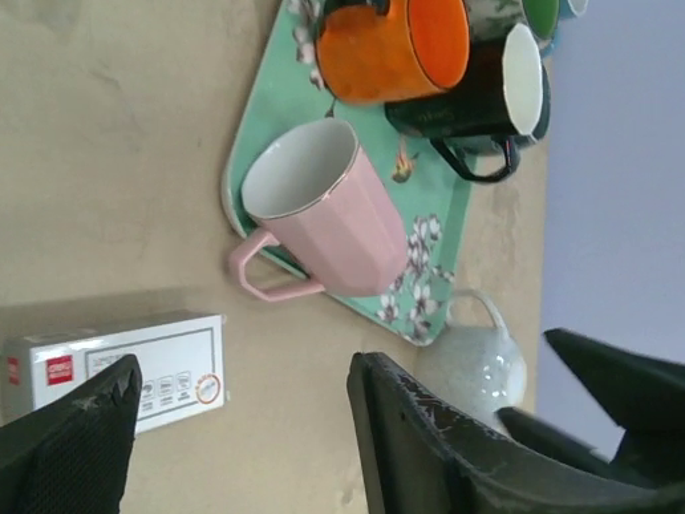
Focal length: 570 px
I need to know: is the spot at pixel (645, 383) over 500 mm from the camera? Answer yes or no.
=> no
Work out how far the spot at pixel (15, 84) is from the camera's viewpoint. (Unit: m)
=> 0.262
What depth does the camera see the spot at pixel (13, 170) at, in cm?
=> 26.2
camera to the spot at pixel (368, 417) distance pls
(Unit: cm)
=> 13.8
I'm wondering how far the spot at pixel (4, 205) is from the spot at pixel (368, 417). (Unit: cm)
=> 21.7
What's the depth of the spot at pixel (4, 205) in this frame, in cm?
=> 25.9
